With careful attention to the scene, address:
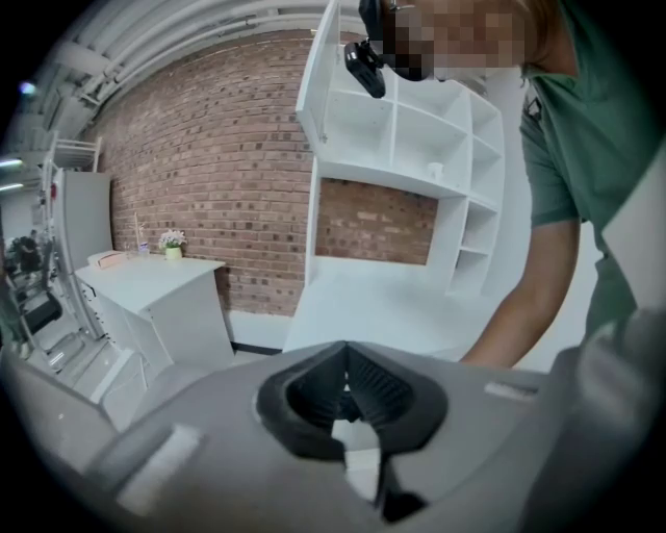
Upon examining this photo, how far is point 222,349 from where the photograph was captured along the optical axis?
2.859 ft

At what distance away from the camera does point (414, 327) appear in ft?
1.571

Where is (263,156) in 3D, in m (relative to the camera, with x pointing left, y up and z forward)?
(0.438, 0.638, 0.769)

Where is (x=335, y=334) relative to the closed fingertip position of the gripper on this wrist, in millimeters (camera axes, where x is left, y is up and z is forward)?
(15, -139, 299)

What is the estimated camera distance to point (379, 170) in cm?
56.7

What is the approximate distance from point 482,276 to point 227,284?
1.675m

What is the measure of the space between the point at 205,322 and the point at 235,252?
467 millimetres

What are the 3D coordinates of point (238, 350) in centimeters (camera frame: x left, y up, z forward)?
(84.2, -72.8, 110.8)

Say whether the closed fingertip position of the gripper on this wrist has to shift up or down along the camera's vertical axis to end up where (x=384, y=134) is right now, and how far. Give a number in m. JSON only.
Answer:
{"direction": "up", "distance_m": 0.676}

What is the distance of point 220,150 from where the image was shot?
2.370ft

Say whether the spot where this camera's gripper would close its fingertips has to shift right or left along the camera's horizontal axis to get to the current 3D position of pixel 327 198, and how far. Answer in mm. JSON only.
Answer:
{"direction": "left", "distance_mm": 71}

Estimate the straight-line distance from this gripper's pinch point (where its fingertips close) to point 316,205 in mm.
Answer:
704

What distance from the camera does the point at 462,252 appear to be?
939mm

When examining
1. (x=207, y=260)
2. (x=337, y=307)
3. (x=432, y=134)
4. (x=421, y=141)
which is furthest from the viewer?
(x=207, y=260)

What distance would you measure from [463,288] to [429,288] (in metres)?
0.314

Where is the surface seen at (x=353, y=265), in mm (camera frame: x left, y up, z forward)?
(-88, -7, 907)

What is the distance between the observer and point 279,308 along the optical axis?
104.7cm

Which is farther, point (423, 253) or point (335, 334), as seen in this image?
point (423, 253)

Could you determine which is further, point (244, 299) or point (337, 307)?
point (244, 299)

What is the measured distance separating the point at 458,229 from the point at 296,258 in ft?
3.049

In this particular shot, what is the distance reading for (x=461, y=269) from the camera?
942 mm

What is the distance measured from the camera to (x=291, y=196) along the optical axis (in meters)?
0.851

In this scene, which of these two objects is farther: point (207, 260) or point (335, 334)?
point (207, 260)

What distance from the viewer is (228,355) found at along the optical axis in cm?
93.5

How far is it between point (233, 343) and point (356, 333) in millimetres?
1216

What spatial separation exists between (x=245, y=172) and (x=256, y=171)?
0.076 m

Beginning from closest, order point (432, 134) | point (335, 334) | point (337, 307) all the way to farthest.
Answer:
1. point (335, 334)
2. point (337, 307)
3. point (432, 134)
